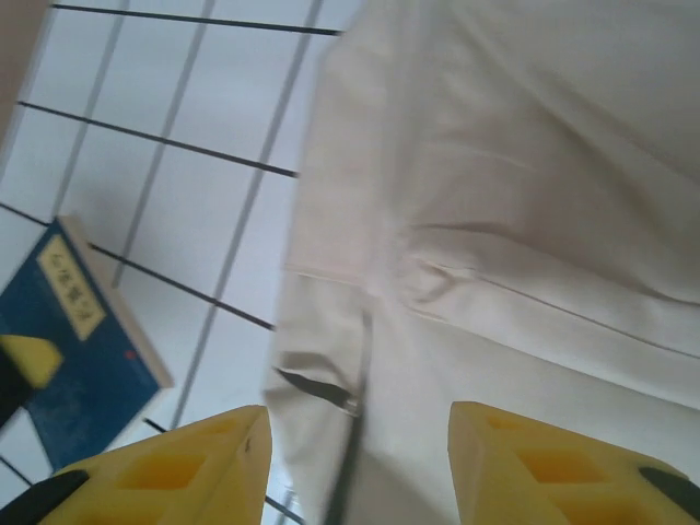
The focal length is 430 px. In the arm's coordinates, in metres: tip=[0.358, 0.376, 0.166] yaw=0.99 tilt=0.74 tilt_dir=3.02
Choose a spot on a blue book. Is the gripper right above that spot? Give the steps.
Blue book: pixel (59, 300)
Going straight down, the gripper lands at: (459, 380)
Gap right in the picture ≈ -0.315 m
Gap up in the picture ≈ 0.060 m
Picture right, in the arm's axes = (cos(yaw), sin(yaw)) = (cos(0.99), sin(0.99)) = (0.549, 0.836)
Picture up, in the arm's axes = (-sin(yaw), cos(yaw)) = (-0.836, 0.549)
Move = gap right × picture right + gap up × picture up = -0.315 × (0.549, 0.836) + 0.060 × (-0.836, 0.549) = (-0.223, -0.230) m
New position = tip + move = (0.358, 0.376) + (-0.223, -0.230) = (0.135, 0.146) m
Distance to move = √((-0.223)² + (-0.230)²) = 0.320 m
Lined up (within 0.02 m)? 0.320 ≥ 0.02, so no
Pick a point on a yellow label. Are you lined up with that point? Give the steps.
Yellow label: pixel (83, 311)
Going straight down, the gripper lands at: (459, 380)
Gap right in the picture ≈ -0.286 m
Gap up in the picture ≈ 0.049 m
Picture right, in the arm's axes = (cos(yaw), sin(yaw)) = (cos(0.99), sin(0.99)) = (0.549, 0.836)
Picture up, in the arm's axes = (-sin(yaw), cos(yaw)) = (-0.836, 0.549)
Move = gap right × picture right + gap up × picture up = -0.286 × (0.549, 0.836) + 0.049 × (-0.836, 0.549) = (-0.198, -0.212) m
New position = tip + move = (0.358, 0.376) + (-0.198, -0.212) = (0.160, 0.164) m
Distance to move = √((-0.198)² + (-0.212)²) = 0.290 m
Lined up (within 0.02 m)? 0.290 ≥ 0.02, so no
